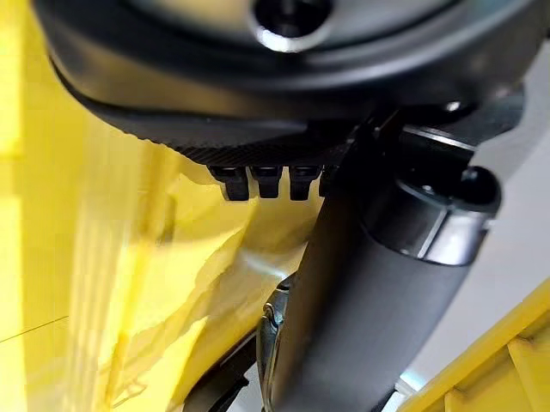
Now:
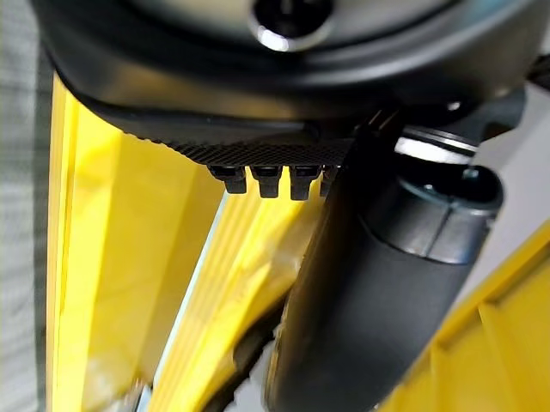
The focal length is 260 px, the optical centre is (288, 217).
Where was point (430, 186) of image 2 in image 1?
on the gripper
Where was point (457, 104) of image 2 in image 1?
on the gripper
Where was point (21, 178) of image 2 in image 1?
out of view
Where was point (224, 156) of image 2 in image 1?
on the gripper
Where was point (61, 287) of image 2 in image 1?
out of view
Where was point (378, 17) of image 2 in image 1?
on the gripper
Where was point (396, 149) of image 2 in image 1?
moved
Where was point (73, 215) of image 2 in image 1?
out of view
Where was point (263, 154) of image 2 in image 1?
on the gripper
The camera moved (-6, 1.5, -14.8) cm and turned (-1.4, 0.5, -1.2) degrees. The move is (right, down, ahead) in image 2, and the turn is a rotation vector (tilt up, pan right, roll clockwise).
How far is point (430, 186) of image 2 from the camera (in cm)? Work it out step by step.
In image 1: it moves with the camera, so can't triangulate
Depth by eye ≈ 4.8 cm
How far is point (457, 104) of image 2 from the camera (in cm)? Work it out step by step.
In image 1: it moves with the camera, so can't triangulate
Depth by eye ≈ 4.7 cm
